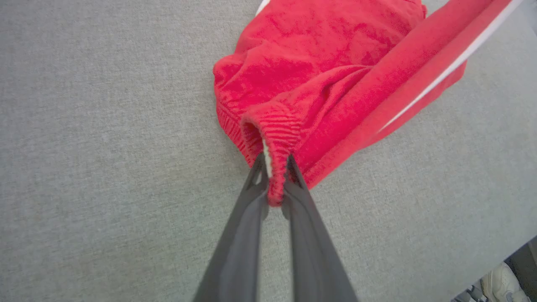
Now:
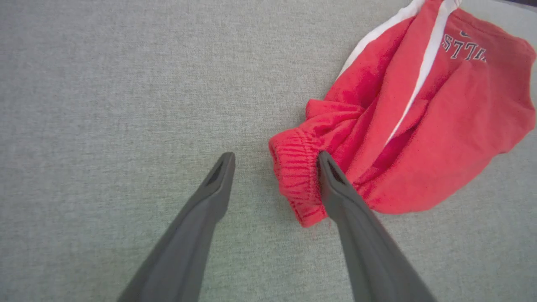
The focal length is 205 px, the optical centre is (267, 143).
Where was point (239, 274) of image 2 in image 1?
[177, 182]
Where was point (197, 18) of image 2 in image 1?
out of view
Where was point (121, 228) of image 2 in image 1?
[75, 159]
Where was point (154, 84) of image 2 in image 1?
[90, 49]
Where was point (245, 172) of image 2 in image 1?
[174, 107]
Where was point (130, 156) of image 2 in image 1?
[76, 105]
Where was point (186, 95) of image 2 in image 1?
[119, 53]
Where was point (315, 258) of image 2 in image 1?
[240, 165]
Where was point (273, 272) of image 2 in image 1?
[205, 179]
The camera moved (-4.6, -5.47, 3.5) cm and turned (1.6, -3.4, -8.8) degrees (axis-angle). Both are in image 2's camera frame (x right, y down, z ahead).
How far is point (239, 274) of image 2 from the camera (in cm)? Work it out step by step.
Match in image 1: (177, 182)
Lens distortion: small
Corrected for the turn = (177, 182) rotated by (-1.6, 3.4, 8.8) degrees = (186, 174)
Shift in y = 174 - 274 = -100 px
Pixels from centre = 174 - 143 = 31 px
Depth = (focal length · move down - pixels from centre · move ahead) / shift = (205 · (-5.47) - 31 · 3.5) / (-100) = (-1121.35 - 108.5) / (-100) = -1229.85 / (-100) = 12.3 cm
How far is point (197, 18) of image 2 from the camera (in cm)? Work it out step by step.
Match in image 1: out of view, so can't triangulate
Depth ≈ 16.6 cm
